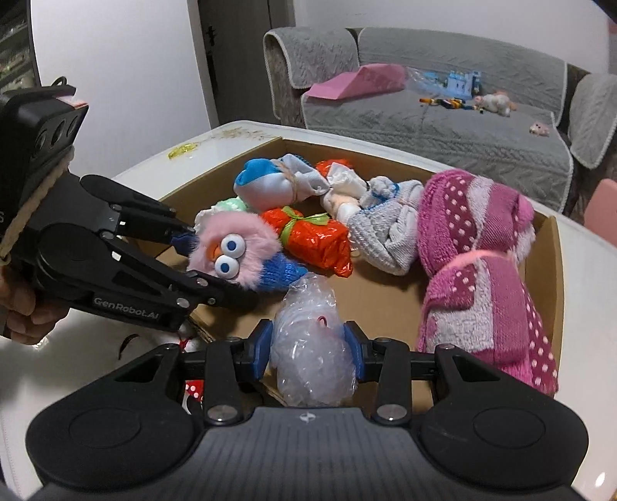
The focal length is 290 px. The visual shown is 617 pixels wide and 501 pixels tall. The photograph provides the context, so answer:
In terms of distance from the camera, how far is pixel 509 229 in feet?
0.434

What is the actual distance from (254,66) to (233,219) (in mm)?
2244

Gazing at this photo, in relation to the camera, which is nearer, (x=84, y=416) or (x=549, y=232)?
(x=84, y=416)

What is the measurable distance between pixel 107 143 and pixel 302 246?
1.437 meters

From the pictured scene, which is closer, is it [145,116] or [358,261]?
[358,261]

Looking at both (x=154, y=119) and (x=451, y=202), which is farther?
(x=154, y=119)

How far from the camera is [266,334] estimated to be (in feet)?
0.393

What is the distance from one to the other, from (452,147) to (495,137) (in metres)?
0.164

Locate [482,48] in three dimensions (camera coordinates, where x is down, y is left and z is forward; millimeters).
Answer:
(-1023, -841, 882)

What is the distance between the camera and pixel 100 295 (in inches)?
4.33

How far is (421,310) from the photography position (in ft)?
0.614

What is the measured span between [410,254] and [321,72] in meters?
1.356

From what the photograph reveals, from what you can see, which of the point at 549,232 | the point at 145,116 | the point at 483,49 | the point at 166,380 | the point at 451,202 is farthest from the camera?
the point at 145,116

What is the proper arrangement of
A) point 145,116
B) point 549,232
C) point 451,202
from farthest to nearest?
point 145,116 → point 549,232 → point 451,202

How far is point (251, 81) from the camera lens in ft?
6.365

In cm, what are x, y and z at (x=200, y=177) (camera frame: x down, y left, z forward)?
(-8.8, 10.9, 27.4)

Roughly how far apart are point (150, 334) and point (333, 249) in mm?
155

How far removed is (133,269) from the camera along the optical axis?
0.445 ft

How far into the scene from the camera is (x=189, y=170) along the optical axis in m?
0.424

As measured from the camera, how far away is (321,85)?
1.114 m

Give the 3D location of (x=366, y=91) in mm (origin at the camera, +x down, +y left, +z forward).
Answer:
(-713, -247, 1023)

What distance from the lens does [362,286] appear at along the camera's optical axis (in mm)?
209

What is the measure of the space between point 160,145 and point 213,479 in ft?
5.372
